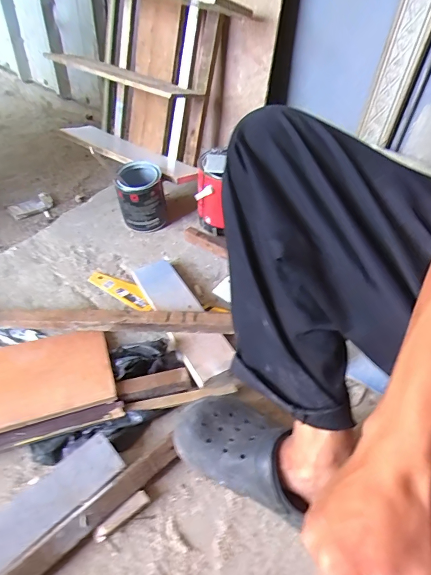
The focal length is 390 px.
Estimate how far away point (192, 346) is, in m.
0.742
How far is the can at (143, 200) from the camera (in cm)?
93.4
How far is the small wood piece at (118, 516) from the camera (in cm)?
52.9
